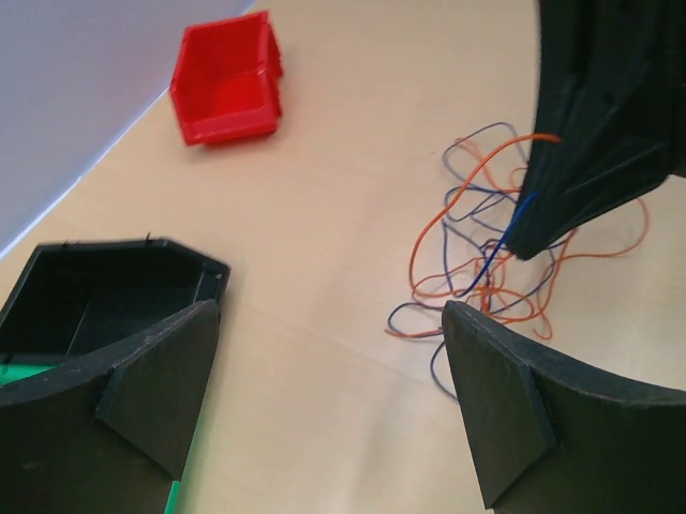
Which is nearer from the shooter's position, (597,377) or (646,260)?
(597,377)

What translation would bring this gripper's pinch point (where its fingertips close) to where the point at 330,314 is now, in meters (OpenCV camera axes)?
(-0.009, 0.032, 0.247)

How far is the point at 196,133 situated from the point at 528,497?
524 mm

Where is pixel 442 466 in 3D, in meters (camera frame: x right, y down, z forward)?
(0.073, 0.154, 0.314)

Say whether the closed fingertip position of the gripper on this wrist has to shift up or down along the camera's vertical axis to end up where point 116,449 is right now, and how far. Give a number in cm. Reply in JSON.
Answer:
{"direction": "down", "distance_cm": 2.2}

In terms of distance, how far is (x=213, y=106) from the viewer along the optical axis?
23.09 inches

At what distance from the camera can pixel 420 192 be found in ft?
1.49

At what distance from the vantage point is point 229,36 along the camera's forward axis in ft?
1.88

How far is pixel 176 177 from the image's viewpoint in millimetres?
531

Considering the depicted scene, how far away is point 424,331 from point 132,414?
30.5 centimetres

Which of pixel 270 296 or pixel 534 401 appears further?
pixel 270 296

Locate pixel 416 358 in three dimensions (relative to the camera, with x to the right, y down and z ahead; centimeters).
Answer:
(6.1, 8.2, 36.1)

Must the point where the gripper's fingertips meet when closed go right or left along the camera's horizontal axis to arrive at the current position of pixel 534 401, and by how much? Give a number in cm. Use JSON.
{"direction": "right", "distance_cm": 4.2}

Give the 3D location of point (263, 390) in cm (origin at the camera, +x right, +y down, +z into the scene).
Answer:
(-7.3, 11.2, 36.9)

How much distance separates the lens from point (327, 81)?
579 mm

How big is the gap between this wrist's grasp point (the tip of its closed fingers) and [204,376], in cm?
4.7

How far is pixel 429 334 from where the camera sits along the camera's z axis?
37.0 centimetres

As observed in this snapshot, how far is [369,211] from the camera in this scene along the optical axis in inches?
17.76

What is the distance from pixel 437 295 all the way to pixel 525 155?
19.6 centimetres

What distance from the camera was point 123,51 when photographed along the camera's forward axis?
568 mm

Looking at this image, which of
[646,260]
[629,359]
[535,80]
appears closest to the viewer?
[629,359]

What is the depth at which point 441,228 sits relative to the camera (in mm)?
424

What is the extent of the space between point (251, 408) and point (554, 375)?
324mm

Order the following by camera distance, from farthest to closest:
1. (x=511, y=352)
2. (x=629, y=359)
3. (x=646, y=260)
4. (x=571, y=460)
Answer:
(x=646, y=260)
(x=629, y=359)
(x=511, y=352)
(x=571, y=460)

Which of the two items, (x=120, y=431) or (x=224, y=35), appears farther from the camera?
(x=224, y=35)

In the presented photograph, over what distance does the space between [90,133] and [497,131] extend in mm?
530

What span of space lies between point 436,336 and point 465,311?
0.25 metres
